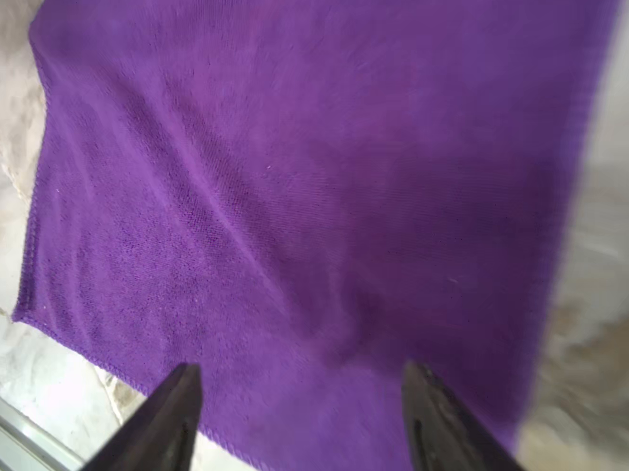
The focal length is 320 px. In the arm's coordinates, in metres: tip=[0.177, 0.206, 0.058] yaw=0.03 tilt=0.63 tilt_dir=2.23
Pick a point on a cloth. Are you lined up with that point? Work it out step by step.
Cloth: at (321, 84)
Going straight down, the gripper lands at: (347, 326)
Gap right in the picture ≈ -0.010 m
Gap up in the picture ≈ 0.097 m
Picture right, in the arm's axes = (cos(yaw), sin(yaw)) = (cos(0.03), sin(0.03)) = (1.000, 0.030)
Picture up, in the arm's axes = (-sin(yaw), cos(yaw)) = (-0.030, 1.000)
Move = gap right × picture right + gap up × picture up = -0.010 × (1.000, 0.030) + 0.097 × (-0.030, 1.000) = (-0.013, 0.097) m
Goal = tip + move = (0.177, 0.206) + (-0.013, 0.097) = (0.164, 0.303) m
Distance to move = √((-0.013)² + 0.097²) = 0.098 m
Lined up (within 0.02 m)? 0.098 ≥ 0.02, so no
